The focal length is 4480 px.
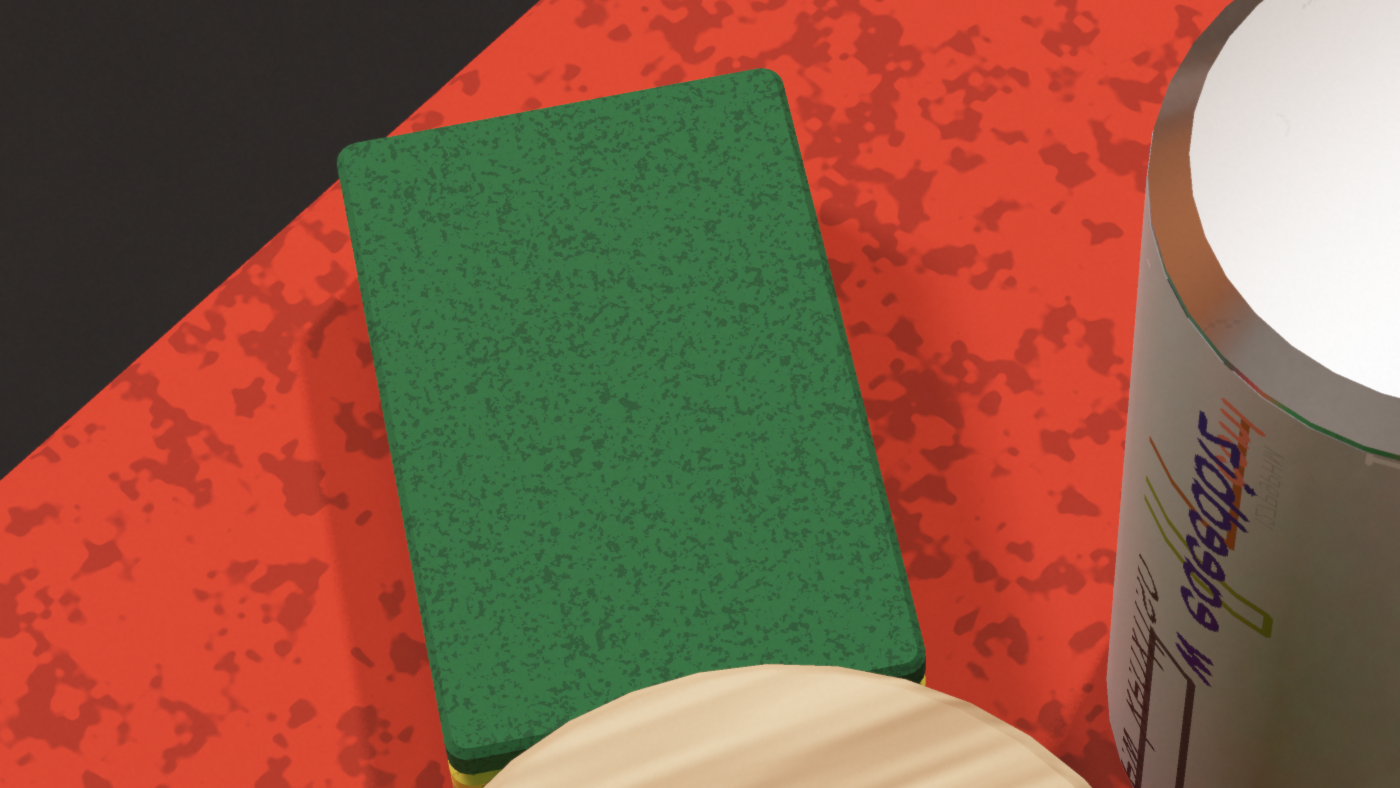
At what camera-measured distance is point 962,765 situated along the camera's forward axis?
0.443 m

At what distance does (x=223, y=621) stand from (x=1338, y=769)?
0.149m

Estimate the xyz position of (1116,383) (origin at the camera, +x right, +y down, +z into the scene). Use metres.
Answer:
(0.054, -0.001, 0.581)

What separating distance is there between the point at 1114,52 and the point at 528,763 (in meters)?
0.197

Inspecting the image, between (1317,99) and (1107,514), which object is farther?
(1107,514)

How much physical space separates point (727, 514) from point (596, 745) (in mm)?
98

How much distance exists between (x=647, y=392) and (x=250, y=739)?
2.63 inches

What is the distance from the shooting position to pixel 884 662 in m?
0.529

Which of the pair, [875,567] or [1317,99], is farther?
[875,567]

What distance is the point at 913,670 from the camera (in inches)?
20.84

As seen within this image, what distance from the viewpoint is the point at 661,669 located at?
530 mm

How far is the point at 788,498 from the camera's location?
0.541m

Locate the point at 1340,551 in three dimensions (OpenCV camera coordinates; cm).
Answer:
(6.5, 1.6, 45.8)

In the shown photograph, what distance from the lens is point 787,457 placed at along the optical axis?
21.41 inches

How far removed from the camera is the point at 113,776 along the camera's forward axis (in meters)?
0.558

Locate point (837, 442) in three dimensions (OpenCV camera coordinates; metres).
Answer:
(0.017, 0.006, 0.545)

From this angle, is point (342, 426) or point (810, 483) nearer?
point (810, 483)

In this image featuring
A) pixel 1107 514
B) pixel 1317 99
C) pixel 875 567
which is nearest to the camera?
pixel 1317 99

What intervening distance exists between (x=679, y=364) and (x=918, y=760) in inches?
4.63

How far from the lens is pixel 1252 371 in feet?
1.455

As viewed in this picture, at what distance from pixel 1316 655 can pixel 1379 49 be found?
0.218ft

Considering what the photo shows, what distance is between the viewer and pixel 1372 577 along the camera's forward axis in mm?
460

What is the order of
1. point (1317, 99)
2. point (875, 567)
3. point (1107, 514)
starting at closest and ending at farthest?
point (1317, 99) < point (875, 567) < point (1107, 514)
